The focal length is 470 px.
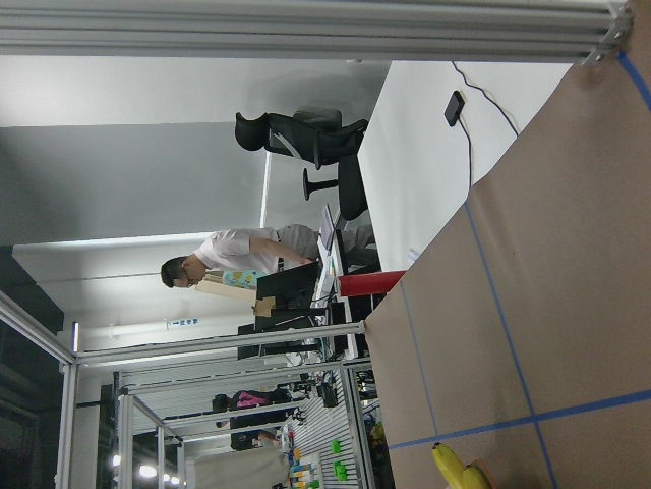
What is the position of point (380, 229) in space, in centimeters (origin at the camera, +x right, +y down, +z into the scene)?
(20.1, -4.8, 170.8)

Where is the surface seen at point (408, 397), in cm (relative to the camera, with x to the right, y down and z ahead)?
(22.5, 42.2, 127.9)

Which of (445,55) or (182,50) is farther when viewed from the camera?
(445,55)

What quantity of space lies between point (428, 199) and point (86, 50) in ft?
3.307

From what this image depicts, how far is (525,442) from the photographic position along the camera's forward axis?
2.558 feet

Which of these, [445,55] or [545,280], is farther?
[545,280]

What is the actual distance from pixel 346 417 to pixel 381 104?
1.337 meters

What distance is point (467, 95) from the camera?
1.074 meters

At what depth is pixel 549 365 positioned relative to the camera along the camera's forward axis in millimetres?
708

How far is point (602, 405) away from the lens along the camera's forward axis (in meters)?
0.612

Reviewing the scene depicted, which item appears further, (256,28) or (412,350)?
(412,350)

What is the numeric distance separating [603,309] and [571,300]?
2.24 inches

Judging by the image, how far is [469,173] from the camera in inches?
42.78

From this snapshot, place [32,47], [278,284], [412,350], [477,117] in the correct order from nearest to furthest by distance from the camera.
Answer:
[32,47] → [477,117] → [412,350] → [278,284]

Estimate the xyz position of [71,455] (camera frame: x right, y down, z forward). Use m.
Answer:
(-0.696, 0.583, 1.281)

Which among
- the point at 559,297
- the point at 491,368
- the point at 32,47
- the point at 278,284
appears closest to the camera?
the point at 32,47

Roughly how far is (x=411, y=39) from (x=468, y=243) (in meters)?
0.508

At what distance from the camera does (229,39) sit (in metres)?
0.454

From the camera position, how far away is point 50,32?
1.368 ft

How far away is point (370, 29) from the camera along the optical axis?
474 mm

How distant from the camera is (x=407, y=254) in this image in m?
1.488

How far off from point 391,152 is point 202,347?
871mm

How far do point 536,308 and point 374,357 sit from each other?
86.6 cm
